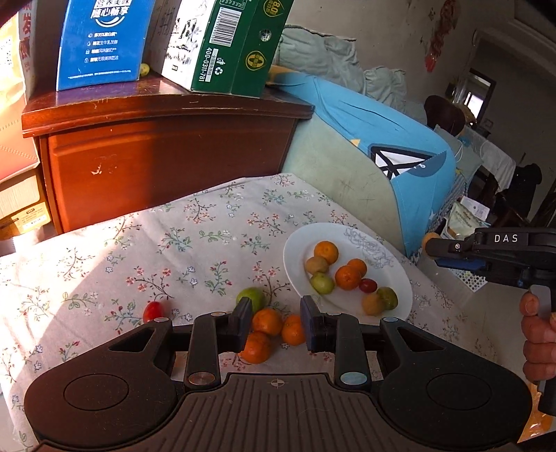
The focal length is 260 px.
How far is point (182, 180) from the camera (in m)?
0.381
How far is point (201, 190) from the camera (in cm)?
42.3
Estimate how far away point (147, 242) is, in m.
0.302
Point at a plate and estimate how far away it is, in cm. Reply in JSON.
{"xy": [354, 243], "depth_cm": 41.2}
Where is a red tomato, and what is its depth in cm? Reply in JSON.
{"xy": [153, 309], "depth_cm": 22.2}
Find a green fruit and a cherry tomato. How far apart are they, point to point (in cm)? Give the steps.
Green fruit: pixel (321, 281), depth ≈ 30.9 cm
Cherry tomato: pixel (367, 286), depth ≈ 33.1 cm
Difference across the image ≈ 6.9 cm
Depth difference = 33.1 − 30.9 = 2.2 cm
Straight-line distance = √(difference across the image² + depth difference²) = √(6.9² + 2.2²) = 7.2 cm
